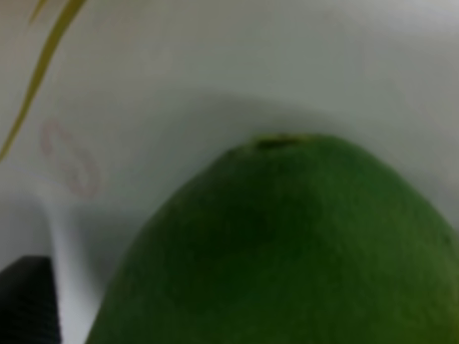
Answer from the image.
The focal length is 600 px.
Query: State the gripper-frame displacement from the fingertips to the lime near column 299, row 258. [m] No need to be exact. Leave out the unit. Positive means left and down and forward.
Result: (+0.00, -0.03, -0.03)
